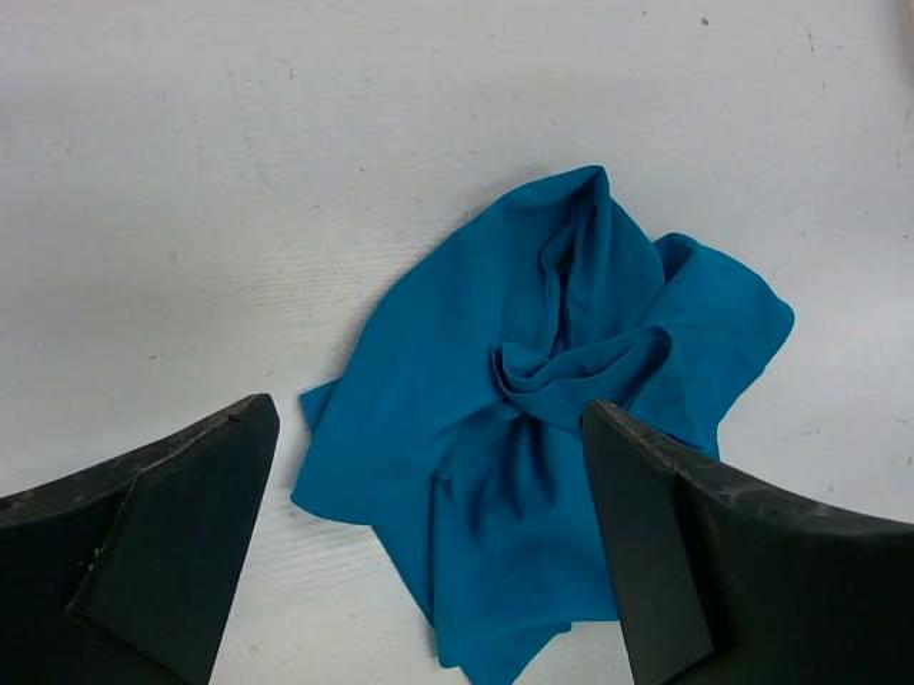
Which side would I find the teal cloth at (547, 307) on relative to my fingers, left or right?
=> right
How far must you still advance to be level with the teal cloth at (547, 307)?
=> 14.2 centimeters
